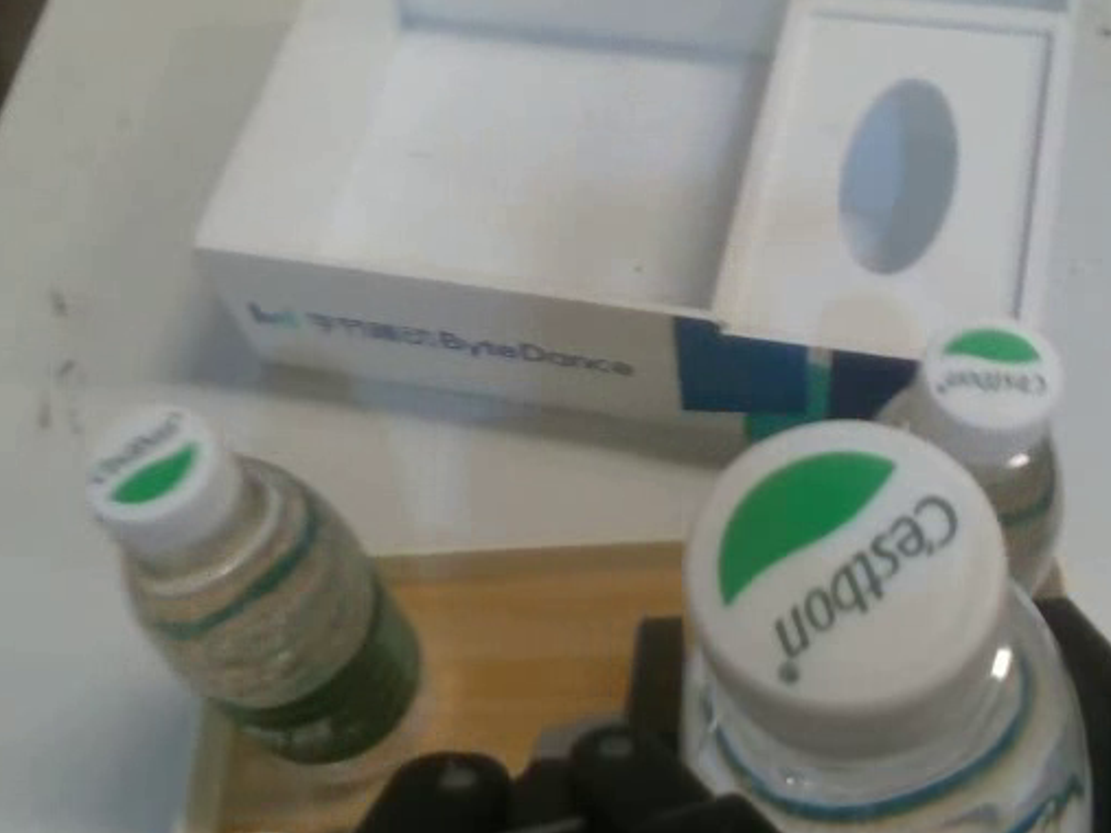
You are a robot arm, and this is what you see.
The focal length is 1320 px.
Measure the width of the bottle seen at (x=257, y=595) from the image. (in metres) For the bottle seen at (x=257, y=595), the width is 0.058 m.
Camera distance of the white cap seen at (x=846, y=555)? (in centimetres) The estimated depth of the white cap seen at (x=846, y=555) from the camera is 13.8 cm.
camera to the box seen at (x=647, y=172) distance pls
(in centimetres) The camera is separated from the box seen at (x=647, y=172) by 57.6 cm.
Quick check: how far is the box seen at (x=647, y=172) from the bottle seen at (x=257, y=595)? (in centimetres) The distance from the box seen at (x=647, y=172) to the bottle seen at (x=257, y=595) is 30.5 cm.
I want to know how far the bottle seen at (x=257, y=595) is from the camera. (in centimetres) In camera coordinates, the bottle seen at (x=257, y=595) has a depth of 33.8 cm.
